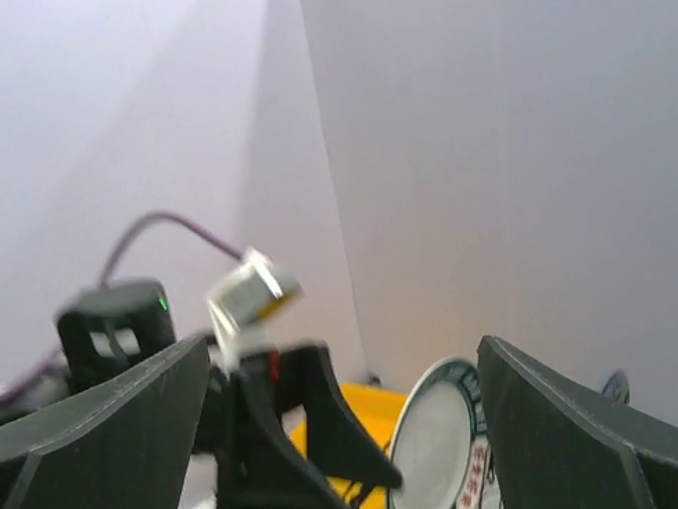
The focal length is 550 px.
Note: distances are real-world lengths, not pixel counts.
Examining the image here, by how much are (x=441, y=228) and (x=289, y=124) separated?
344 millimetres

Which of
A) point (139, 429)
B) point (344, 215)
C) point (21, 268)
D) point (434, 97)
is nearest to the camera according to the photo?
point (139, 429)

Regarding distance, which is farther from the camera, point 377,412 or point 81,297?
point 377,412

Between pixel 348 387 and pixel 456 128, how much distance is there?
560 millimetres

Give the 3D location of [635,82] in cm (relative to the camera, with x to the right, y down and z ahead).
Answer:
(36.1, -20.9, 66.2)

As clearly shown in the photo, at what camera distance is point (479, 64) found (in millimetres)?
804

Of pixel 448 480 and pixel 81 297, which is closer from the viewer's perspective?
pixel 81 297

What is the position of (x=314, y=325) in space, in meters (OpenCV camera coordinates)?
(-0.052, 0.148, 1.135)

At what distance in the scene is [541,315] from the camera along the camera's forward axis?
2.840 feet

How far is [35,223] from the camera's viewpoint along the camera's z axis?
0.777 metres

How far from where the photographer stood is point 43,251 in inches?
31.02

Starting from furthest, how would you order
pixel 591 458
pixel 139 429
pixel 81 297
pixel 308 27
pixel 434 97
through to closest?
1. pixel 308 27
2. pixel 434 97
3. pixel 81 297
4. pixel 139 429
5. pixel 591 458

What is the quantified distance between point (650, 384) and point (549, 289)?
196mm

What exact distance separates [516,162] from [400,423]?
486 mm

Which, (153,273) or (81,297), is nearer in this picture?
(81,297)

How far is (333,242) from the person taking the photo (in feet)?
3.738

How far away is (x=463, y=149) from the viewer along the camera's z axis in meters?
0.871

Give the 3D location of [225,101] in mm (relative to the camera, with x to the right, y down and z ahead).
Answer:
(-193, -259, 941)

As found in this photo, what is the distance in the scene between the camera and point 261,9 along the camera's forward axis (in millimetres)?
966

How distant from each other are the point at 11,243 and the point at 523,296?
771 millimetres

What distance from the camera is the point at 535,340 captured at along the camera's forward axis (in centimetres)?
89.0

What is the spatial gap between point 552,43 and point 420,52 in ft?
0.711

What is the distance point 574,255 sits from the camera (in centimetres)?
79.2
